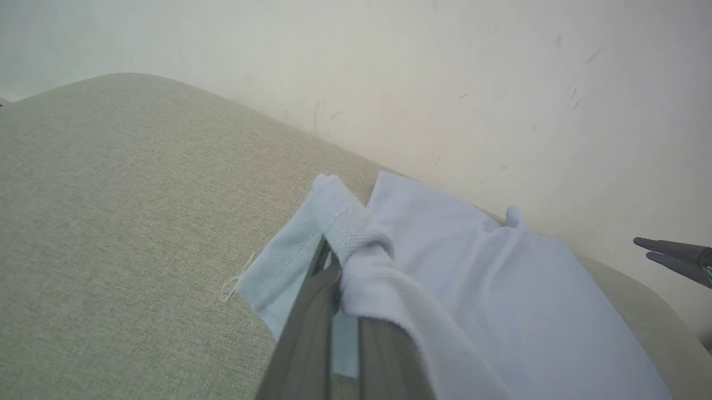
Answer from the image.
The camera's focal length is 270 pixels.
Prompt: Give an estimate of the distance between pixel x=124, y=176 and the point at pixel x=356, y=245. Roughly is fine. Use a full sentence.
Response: The segment joining pixel x=124, y=176 and the point at pixel x=356, y=245 has a length of 254 mm.

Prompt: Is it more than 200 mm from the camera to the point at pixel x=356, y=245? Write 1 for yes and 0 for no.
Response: 0

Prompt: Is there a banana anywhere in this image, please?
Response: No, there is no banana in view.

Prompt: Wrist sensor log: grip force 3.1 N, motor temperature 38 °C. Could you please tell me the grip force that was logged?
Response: The logged grip force was 3.1 N.

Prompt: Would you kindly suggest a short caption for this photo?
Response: Gripper lifting pale fabric

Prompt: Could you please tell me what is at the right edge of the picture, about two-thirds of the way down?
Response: It is the dark, pointed tip of what looks like another gripper.

